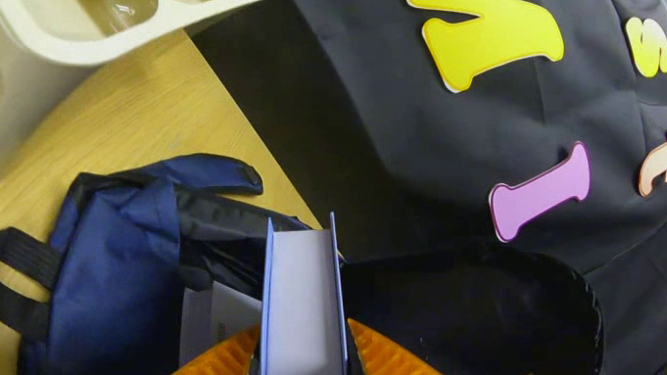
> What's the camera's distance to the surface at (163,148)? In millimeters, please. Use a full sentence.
In camera coordinates, the surface at (163,148) has a depth of 317 mm.
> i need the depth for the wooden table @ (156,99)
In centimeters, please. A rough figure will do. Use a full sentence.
The range from the camera to the wooden table @ (156,99) is 33 cm.
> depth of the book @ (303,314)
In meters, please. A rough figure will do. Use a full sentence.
The z-distance from the camera to the book @ (303,314) is 0.12 m.
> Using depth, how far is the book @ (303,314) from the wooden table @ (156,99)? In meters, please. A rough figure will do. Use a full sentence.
distance from the book @ (303,314) to the wooden table @ (156,99) is roughly 0.35 m
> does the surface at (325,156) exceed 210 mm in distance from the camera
Yes.
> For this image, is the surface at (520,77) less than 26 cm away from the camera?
No.
